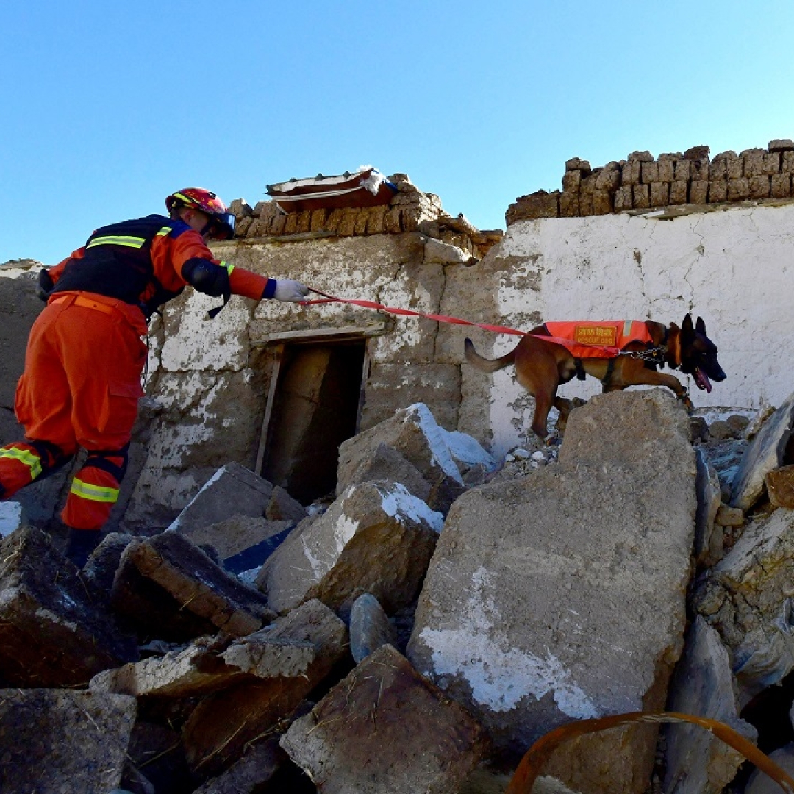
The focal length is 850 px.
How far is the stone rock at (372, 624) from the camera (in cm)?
246.3
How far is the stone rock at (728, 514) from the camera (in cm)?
271.9
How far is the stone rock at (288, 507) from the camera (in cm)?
438.7
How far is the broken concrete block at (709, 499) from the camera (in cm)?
267.6
